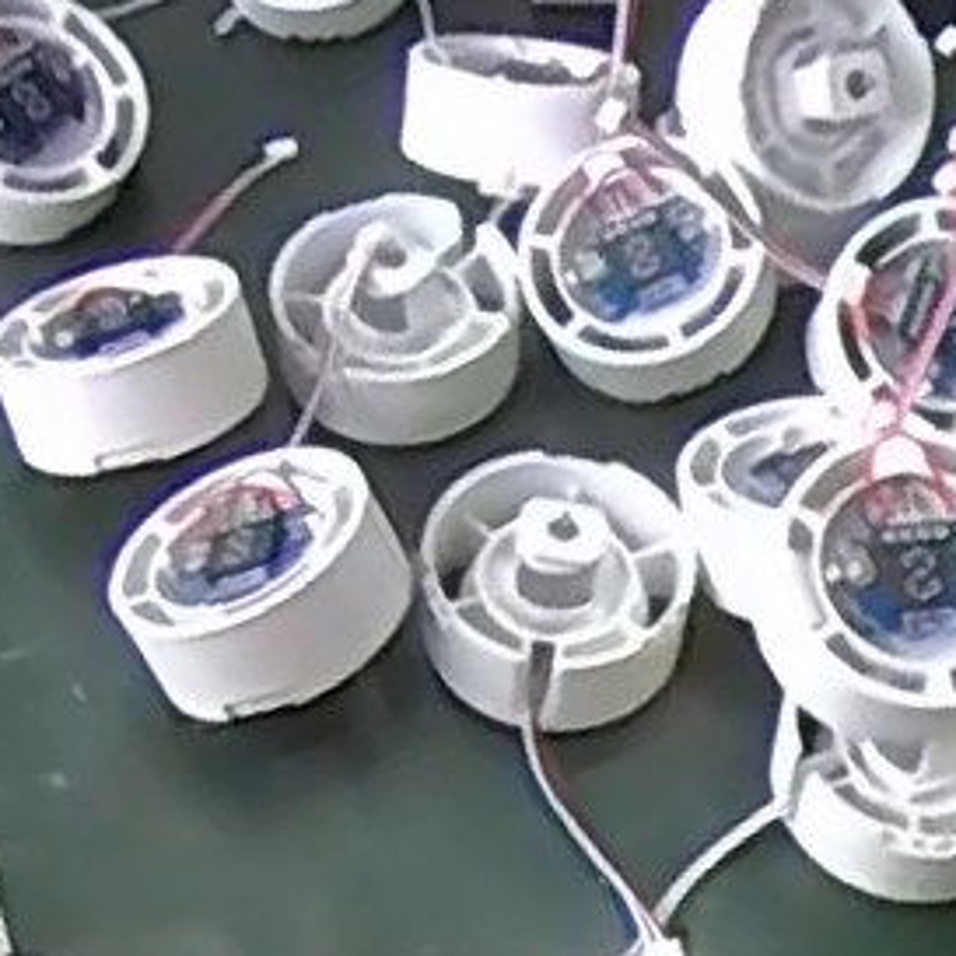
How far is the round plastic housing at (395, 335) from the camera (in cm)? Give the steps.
Edges: (268, 315), (521, 315)
Actual size ≈ 5.7 cm
Size in pixels = 521 - 268 = 253 px
Focal length ≈ 2130 px
Depth = focal length · actual size / size in pixels = 2130 · 5.7 / 253 = 48.0 cm
